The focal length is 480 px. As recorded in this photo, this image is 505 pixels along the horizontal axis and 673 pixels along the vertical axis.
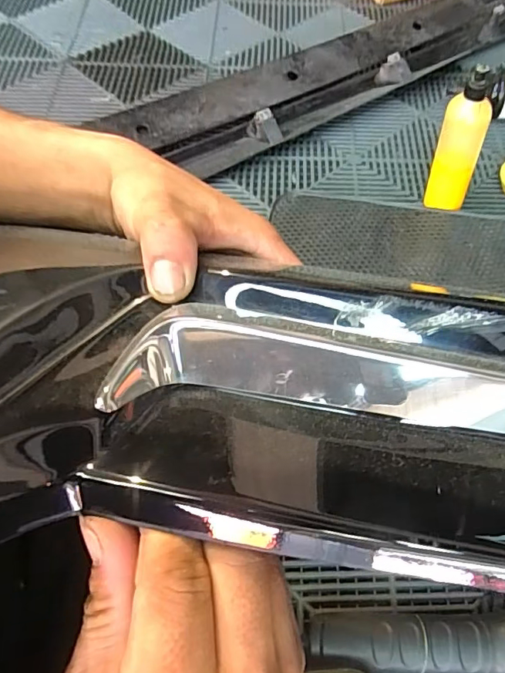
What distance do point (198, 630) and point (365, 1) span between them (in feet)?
4.74

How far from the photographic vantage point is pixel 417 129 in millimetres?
947

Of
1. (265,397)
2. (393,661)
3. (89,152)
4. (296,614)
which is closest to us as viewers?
(265,397)

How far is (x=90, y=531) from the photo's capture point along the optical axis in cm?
15.7

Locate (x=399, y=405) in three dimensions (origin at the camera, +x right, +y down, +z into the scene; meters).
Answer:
(0.056, 0.027, 0.174)

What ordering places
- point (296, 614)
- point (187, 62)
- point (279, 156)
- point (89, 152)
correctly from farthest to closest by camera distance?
point (187, 62), point (279, 156), point (296, 614), point (89, 152)

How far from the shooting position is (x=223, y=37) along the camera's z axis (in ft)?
3.90

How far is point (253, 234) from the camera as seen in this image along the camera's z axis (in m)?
0.28

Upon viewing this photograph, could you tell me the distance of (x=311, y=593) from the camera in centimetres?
48.5

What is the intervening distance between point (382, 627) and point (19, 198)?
44.1 centimetres

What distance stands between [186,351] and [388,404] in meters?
0.08

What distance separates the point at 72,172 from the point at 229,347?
0.583 ft

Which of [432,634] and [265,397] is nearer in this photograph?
[265,397]

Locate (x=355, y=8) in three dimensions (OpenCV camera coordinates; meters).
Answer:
(0.256, -0.744, 1.241)

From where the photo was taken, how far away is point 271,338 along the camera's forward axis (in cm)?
19.2

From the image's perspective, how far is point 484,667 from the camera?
0.38 metres

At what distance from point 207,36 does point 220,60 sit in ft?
0.36

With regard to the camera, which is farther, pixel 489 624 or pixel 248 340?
pixel 489 624

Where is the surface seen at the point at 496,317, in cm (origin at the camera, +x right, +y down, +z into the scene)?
(10.6, -0.7, 19.8)

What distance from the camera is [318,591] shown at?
0.48 metres

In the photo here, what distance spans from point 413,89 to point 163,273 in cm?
94.7

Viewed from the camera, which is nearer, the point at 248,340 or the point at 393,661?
the point at 248,340

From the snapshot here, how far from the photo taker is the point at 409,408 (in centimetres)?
17.3
